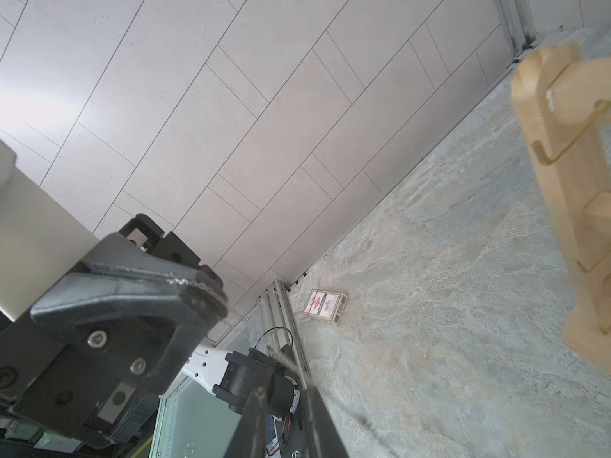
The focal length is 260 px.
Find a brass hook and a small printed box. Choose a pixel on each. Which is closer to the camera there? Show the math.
Brass hook: at (587, 124), depth ≈ 11.9 cm
Small printed box: at (324, 306), depth ≈ 54.4 cm
Comparison: 11.9 < 54.4
Answer: brass hook
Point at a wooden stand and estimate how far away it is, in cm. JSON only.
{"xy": [572, 94], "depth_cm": 12.3}
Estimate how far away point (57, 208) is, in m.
0.145
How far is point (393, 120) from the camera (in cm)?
60.6
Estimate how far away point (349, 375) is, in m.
0.440
